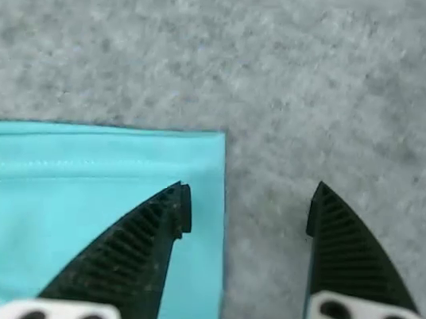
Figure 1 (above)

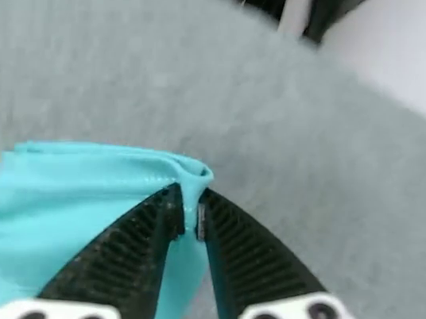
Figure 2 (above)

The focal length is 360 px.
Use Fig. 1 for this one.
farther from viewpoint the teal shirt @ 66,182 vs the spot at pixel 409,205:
The spot at pixel 409,205.
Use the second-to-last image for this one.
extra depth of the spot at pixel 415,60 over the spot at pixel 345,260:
0.05 metres.
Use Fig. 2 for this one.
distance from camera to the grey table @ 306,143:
0.36 metres.
